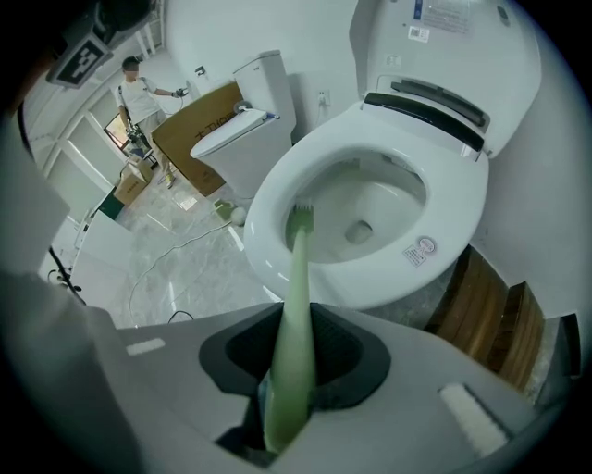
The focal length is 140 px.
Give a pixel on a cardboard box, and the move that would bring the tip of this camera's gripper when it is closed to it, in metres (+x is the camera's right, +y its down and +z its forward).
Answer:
(199,125), offset (-0.633, -0.755, 0.536)

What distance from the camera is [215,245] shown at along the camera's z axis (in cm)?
75.3

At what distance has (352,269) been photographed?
0.484ft

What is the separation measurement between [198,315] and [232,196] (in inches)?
30.70

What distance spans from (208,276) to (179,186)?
133.0 cm

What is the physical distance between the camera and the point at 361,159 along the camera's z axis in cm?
36.3

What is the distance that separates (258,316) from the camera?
0.258 ft

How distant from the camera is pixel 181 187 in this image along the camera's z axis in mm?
1247

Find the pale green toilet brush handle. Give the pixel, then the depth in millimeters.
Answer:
[291, 352], 72 millimeters

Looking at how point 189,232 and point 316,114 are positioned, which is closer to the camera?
point 316,114

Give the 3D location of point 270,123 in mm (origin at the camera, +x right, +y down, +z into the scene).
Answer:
(-139, -544, 569)

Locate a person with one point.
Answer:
[139,93]

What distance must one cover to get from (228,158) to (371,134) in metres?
0.622

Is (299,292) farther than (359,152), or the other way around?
(359,152)

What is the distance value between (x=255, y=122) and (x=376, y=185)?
600mm

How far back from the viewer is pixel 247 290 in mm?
593

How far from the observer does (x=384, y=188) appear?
374mm

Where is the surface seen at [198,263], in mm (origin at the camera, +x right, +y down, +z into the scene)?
(-600, 172, 718)

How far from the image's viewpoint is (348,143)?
10.42 inches

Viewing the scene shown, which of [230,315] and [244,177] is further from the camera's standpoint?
[244,177]
